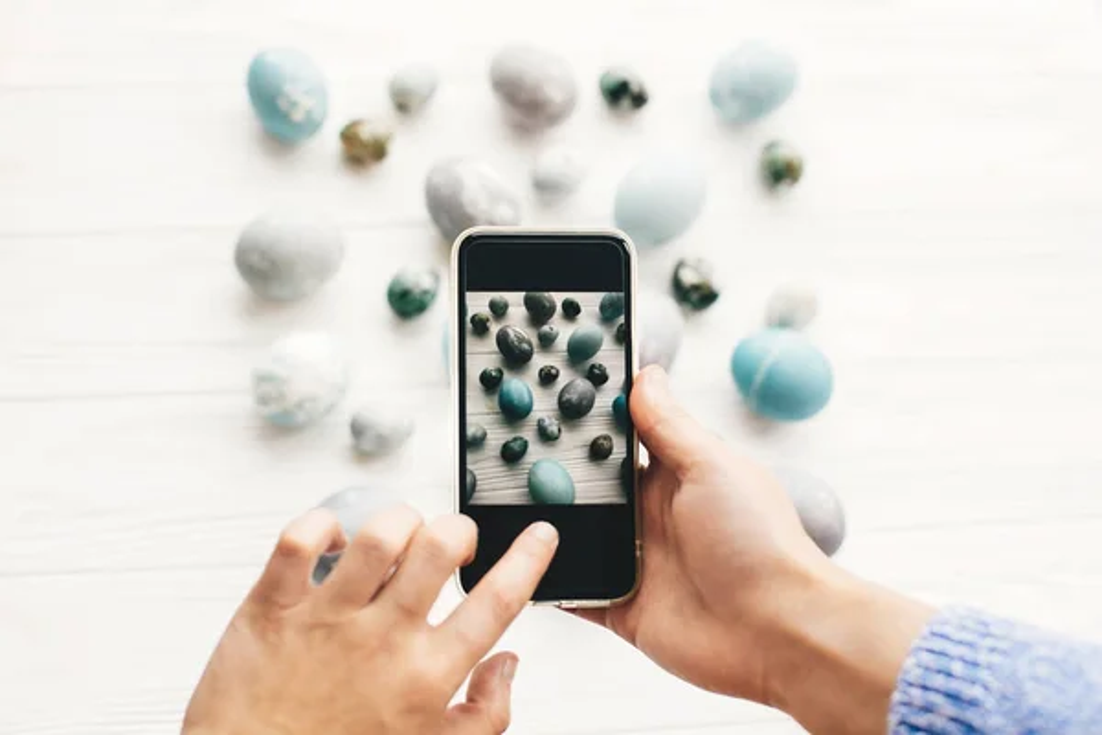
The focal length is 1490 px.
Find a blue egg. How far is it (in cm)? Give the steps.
Pixel: (660, 197)
Endpoints: (627, 232), (697, 158)
Span in the image = √((697 − 627)² + (232 − 158)²) = 102 px
Physical span ≈ 5.0 cm
Depth = focal length × physical span ÷ span in the image = 1490 × 5.0 ÷ 102 = 73.0 cm
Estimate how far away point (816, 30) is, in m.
0.800
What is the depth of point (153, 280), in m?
0.746
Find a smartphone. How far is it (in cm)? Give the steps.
Pixel: (548, 405)
Endpoints: (529, 232), (566, 607)
Span in the image = √((566 − 529)² + (607 − 232)²) = 377 px
Physical span ≈ 15.6 cm
Depth = focal length × physical span ÷ span in the image = 1490 × 15.6 ÷ 377 = 61.7 cm
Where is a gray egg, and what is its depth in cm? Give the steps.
Pixel: (289, 256)
Endpoints: (234, 261), (344, 247)
Span in the image = √((344 − 234)² + (261 − 247)²) = 111 px
Physical span ≈ 5.4 cm
Depth = focal length × physical span ÷ span in the image = 1490 × 5.4 ÷ 111 = 72.5 cm
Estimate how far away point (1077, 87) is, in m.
0.812
